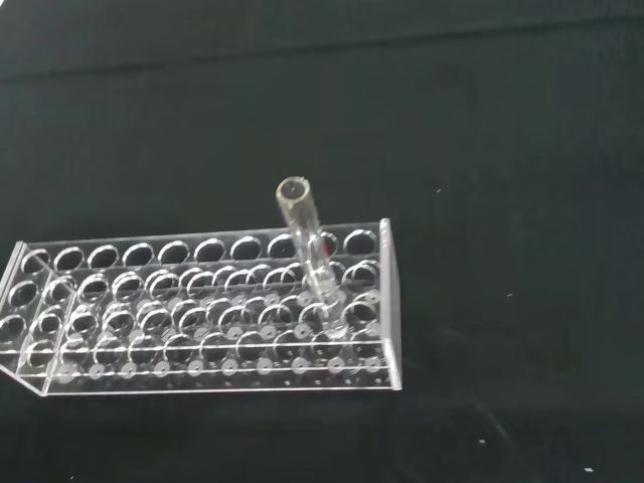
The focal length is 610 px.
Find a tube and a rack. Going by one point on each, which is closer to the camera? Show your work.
Tube: pixel (307, 253), depth ≈ 33.0 cm
Rack: pixel (207, 314), depth ≈ 38.2 cm
Depths: 33.0 < 38.2
Answer: tube
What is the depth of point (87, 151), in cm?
55.4
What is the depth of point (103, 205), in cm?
51.2
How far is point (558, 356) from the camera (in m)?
0.38
